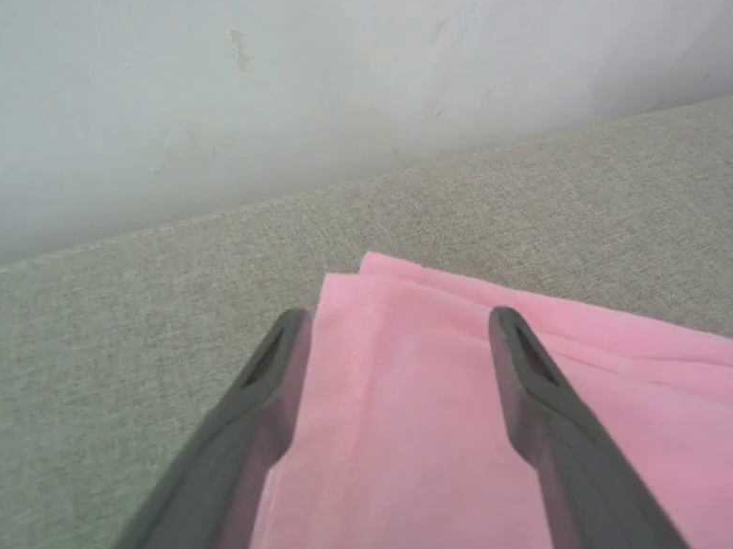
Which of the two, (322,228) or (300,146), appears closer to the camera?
(322,228)

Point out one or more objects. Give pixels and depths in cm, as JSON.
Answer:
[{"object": "pale wall", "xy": [288, 67], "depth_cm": 23.7}]

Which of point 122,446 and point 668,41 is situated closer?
point 122,446

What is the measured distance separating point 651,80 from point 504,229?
0.755ft

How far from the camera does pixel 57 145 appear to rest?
24.4 cm

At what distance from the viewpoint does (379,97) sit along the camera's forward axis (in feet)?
0.88

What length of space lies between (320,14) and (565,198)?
0.14m

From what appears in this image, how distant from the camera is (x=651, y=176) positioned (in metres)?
0.21

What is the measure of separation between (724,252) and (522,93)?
16.5 cm

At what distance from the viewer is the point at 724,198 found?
0.671 feet

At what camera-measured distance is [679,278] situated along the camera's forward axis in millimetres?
176

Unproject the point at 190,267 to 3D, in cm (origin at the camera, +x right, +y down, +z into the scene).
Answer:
(-6.3, -0.2, 17.5)

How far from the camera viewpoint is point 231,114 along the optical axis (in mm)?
254

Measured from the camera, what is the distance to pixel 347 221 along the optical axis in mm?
193

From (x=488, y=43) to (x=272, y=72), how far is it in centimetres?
12.0

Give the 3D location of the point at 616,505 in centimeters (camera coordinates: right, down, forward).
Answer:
(3.3, 3.1, 5.9)

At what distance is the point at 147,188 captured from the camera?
0.939ft

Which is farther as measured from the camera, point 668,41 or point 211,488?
point 668,41
